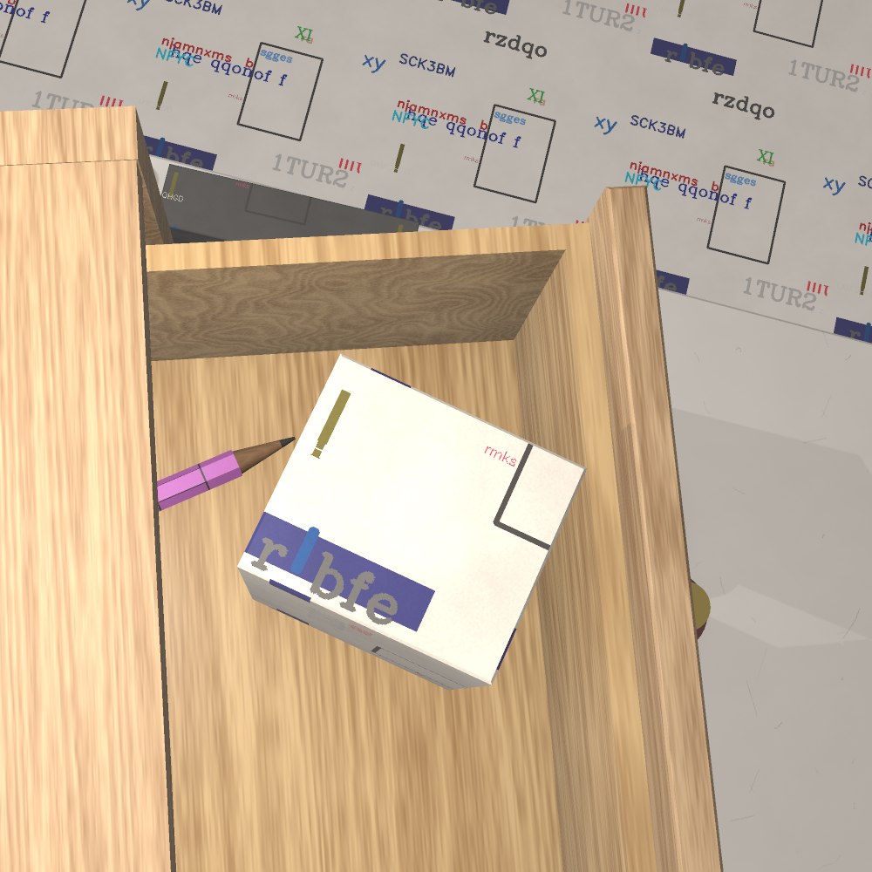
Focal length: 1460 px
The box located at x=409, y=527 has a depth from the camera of 41cm.
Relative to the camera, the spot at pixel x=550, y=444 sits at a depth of 49cm.
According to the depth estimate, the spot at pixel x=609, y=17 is 206cm from the camera.
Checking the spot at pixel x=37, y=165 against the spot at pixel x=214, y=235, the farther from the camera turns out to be the spot at pixel x=214, y=235.
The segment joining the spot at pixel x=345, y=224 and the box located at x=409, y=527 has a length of 64cm.
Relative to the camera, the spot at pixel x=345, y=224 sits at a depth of 102cm.
